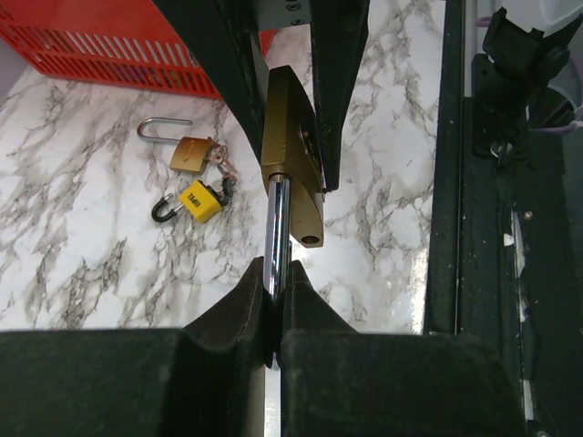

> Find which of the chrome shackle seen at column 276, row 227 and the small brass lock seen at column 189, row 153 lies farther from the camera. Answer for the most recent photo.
the small brass lock
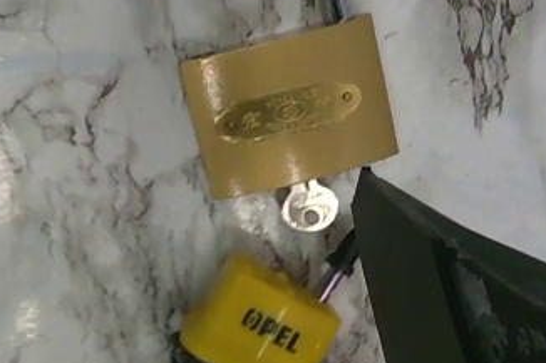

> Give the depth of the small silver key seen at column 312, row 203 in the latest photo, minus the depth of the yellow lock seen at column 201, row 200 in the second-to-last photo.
-21.0 centimetres
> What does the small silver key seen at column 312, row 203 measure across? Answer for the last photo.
approximately 1.9 centimetres
